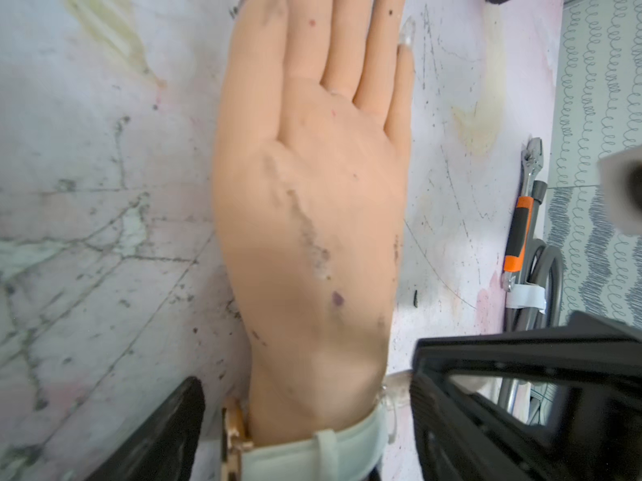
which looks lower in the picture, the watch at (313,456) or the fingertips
the watch at (313,456)

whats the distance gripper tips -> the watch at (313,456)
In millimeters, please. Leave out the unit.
19

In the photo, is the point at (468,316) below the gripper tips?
no

